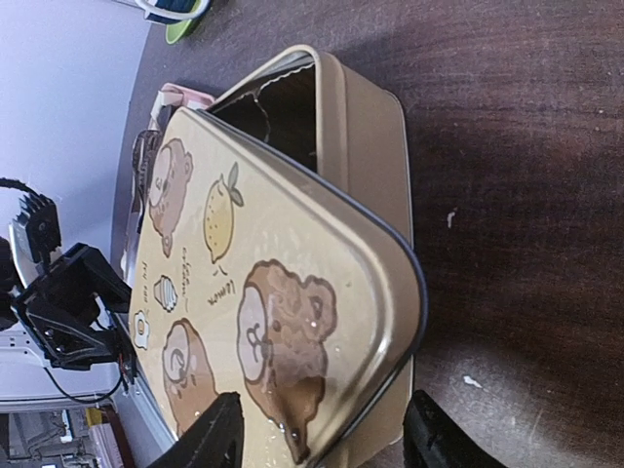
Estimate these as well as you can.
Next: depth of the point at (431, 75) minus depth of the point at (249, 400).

Around 1.0 inches, I think.

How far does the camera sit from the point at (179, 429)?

Depth: 6.4 inches.

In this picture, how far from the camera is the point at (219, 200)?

Estimated at 5.0 inches.

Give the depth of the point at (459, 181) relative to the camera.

I'd say 5.0 inches.

